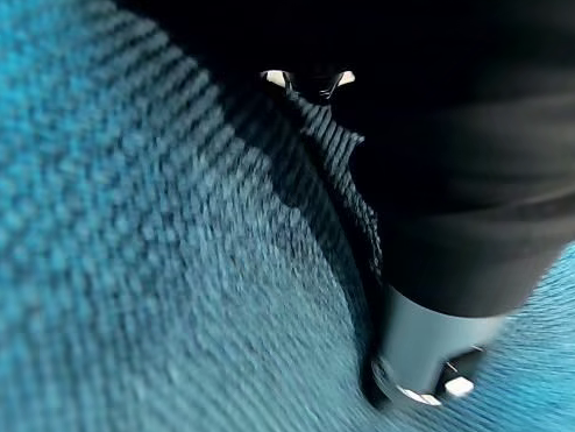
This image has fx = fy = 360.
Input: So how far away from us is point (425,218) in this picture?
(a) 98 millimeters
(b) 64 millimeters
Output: b
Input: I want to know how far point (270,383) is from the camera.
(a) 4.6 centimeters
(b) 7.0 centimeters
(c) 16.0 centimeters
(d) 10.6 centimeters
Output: b
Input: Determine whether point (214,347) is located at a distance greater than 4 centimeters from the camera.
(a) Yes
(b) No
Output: a
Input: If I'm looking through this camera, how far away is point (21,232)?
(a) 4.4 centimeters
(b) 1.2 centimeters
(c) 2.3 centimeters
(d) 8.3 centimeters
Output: a
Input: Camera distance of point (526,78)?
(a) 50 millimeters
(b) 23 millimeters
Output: a
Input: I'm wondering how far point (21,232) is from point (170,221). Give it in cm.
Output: 2.1 centimeters.
